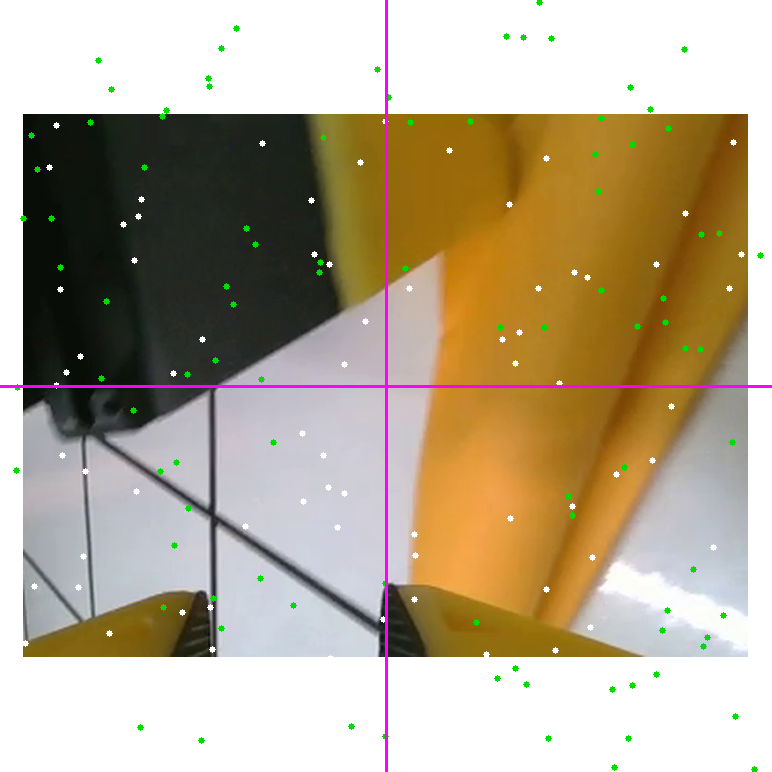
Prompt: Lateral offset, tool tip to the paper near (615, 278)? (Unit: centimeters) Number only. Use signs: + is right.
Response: +4.7

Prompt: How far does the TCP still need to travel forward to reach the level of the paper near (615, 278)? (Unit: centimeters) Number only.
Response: 3.3

